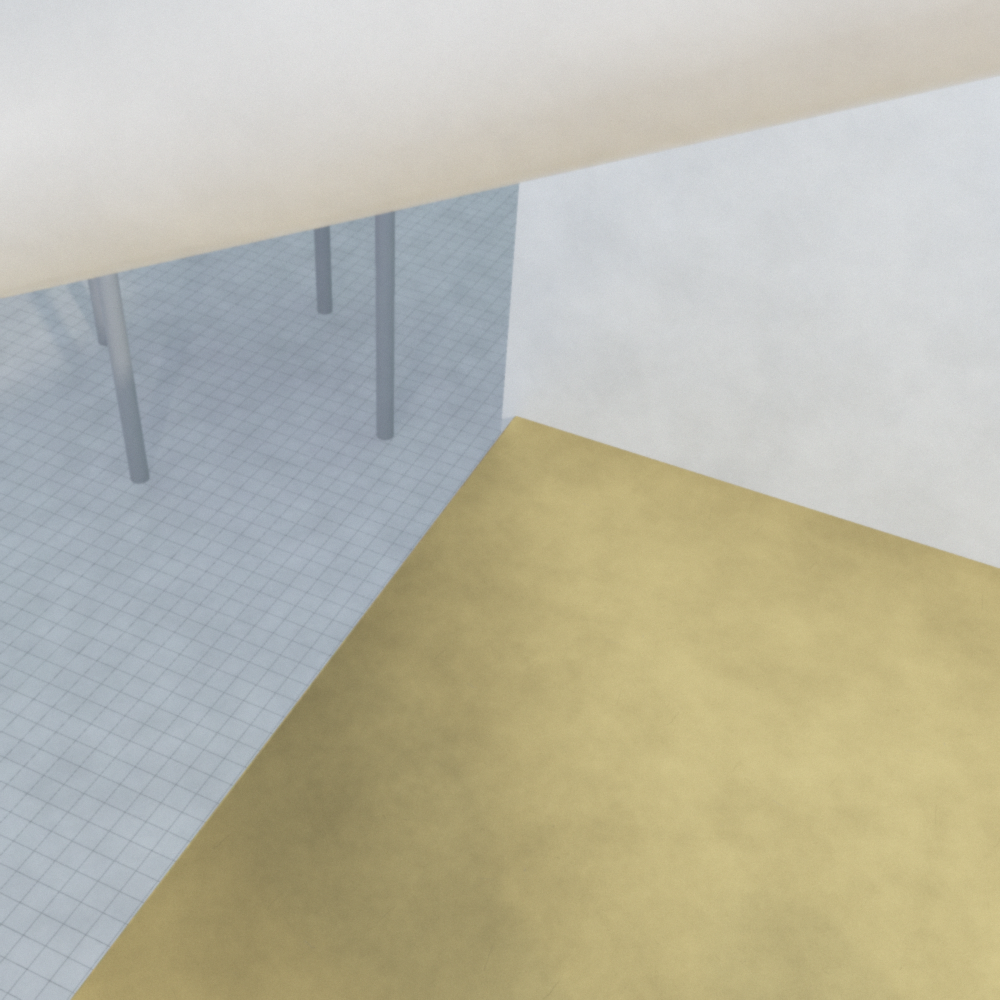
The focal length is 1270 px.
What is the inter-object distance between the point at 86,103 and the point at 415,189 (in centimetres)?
5.9

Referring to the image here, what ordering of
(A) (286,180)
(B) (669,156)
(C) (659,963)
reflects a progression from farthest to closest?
(B) (669,156) → (C) (659,963) → (A) (286,180)

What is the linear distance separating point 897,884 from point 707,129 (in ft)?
1.955

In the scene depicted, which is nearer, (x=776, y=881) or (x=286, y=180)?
(x=286, y=180)

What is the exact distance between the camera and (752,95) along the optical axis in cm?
17.4

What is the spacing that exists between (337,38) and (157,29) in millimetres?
35

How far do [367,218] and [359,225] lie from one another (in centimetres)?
3.3

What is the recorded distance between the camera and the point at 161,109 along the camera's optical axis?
20.7 centimetres

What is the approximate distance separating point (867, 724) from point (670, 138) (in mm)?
644

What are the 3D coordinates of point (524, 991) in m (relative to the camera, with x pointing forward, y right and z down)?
(0.627, 0.012, 0.244)

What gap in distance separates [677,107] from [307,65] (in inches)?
2.22

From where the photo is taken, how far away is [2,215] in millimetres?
240

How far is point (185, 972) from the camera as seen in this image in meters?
0.624

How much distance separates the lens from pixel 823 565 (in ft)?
2.883

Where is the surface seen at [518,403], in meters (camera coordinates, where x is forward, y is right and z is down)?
(0.982, 0.014, -0.075)

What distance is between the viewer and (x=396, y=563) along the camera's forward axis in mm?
1782

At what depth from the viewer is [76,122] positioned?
21.7cm

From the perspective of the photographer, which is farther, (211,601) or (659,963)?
(211,601)

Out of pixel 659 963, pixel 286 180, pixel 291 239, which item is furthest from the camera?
pixel 291 239

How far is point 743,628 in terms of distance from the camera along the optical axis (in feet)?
2.715

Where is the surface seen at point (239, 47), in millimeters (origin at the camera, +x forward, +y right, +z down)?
(195, -40, -70)

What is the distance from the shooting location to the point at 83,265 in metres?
0.253

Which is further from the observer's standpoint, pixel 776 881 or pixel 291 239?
pixel 291 239
